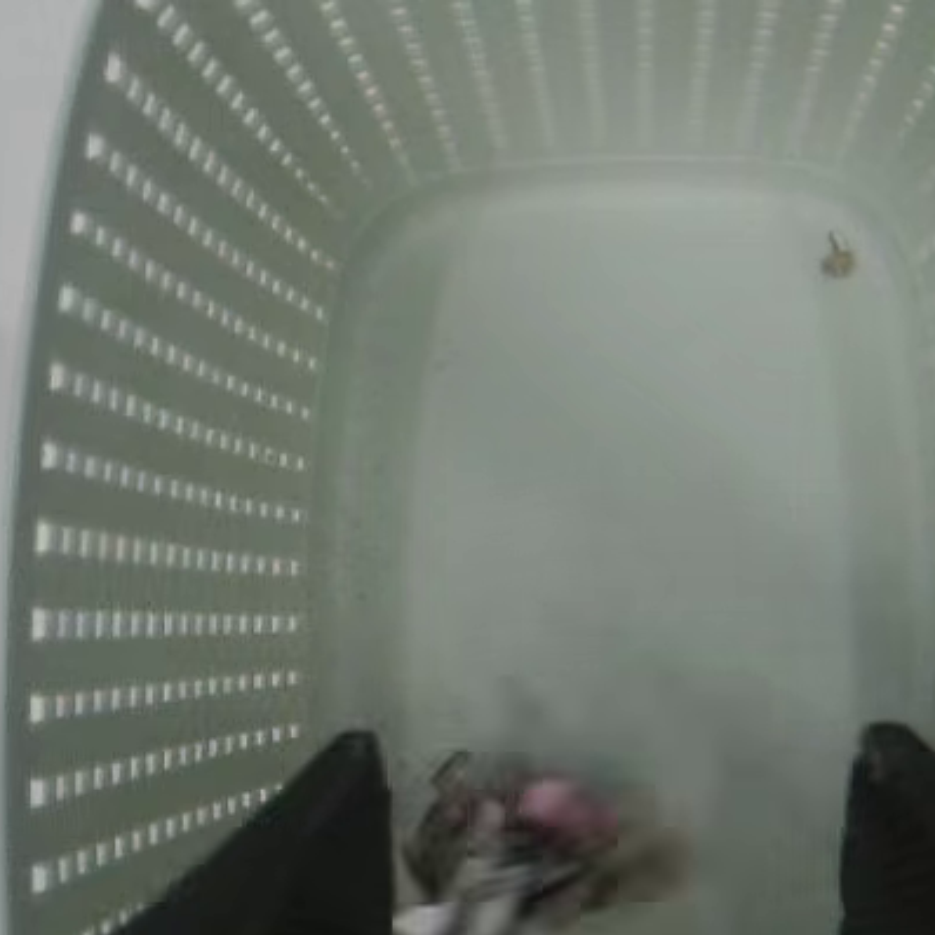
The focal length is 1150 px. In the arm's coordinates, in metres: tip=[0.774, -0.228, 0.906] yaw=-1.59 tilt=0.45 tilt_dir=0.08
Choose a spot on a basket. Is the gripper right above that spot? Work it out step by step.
Basket: at (175, 471)
Going straight down, the gripper lands at: (629, 650)
Offset right in the image ≈ -0.075 m
Offset up in the image ≈ 0.035 m
Image right, in the arm's axes = (cos(yaw), sin(yaw)) = (cos(-1.59), sin(-1.59)) = (-0.019, -1.000)
Image up, in the arm's axes = (-sin(yaw), cos(yaw)) = (1.000, -0.019)
Move = offset right · image right + offset up · image up = -0.075 · (-0.019, -1.000) + 0.035 · (1.000, -0.019) = (0.036, 0.074) m
Target = tip + move = (0.774, -0.228) + (0.036, 0.074) = (0.810, -0.154) m
Distance to move = √(0.036² + 0.074²) = 0.082 m
Lined up (within 0.02 m)? 0.082 ≥ 0.02, so no
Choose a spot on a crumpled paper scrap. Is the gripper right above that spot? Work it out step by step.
Crumpled paper scrap: at (527, 858)
Going straight down, the gripper lands at: (629, 650)
Offset right in the image ≈ -0.019 m
Offset up in the image ≈ -0.037 m
Image right, in the arm's axes = (cos(yaw), sin(yaw)) = (cos(-1.59), sin(-1.59)) = (-0.019, -1.000)
Image up, in the arm's axes = (-sin(yaw), cos(yaw)) = (1.000, -0.019)
Move = offset right · image right + offset up · image up = -0.019 · (-0.019, -1.000) + (-0.037) · (1.000, -0.019) = (-0.037, 0.020) m
Target = tip + move = (0.774, -0.228) + (-0.037, 0.020) = (0.737, -0.208) m
Distance to move = √((-0.037)² + 0.020²) = 0.042 m
Lined up (within 0.02 m)? 0.042 ≥ 0.02, so no
